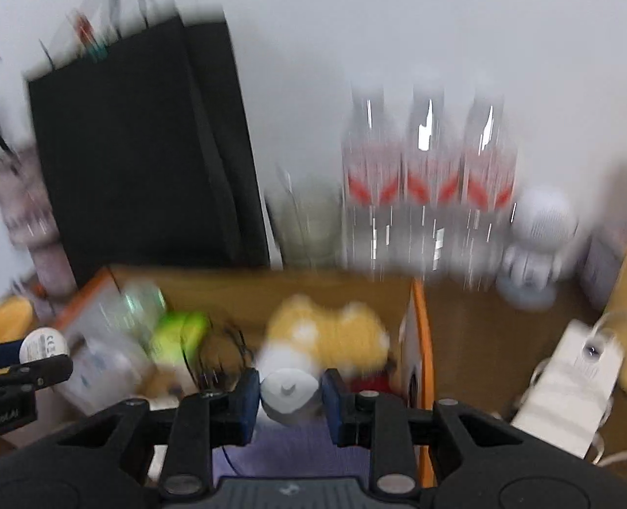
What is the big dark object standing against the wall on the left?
It looks like a black paper shopping bag.
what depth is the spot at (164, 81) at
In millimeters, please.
roughly 278 millimetres
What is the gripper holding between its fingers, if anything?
A small round white object.
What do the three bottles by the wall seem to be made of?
Clear plastic.
